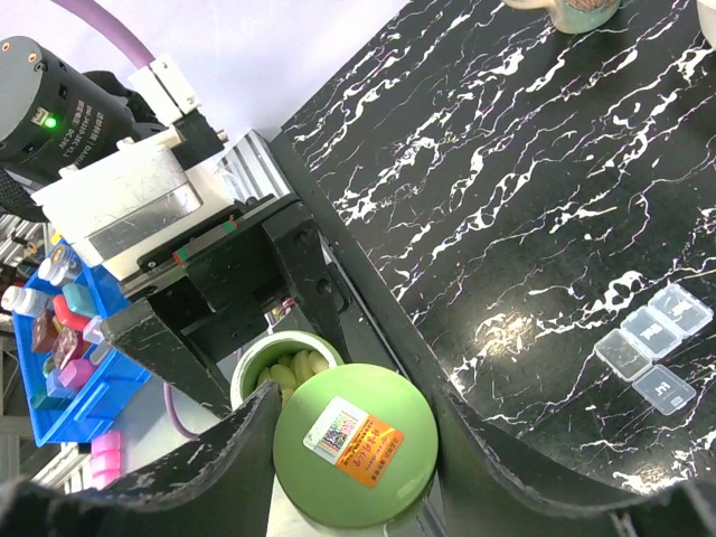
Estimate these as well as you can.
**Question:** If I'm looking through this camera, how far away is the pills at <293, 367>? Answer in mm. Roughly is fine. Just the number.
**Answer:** 205

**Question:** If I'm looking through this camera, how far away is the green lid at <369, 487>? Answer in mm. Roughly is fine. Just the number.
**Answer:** 115

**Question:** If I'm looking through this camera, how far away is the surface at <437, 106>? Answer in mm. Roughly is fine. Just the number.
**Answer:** 544

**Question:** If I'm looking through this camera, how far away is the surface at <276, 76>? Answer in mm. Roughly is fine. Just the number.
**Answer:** 673

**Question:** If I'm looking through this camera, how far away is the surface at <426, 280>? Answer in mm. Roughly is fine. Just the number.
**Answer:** 489

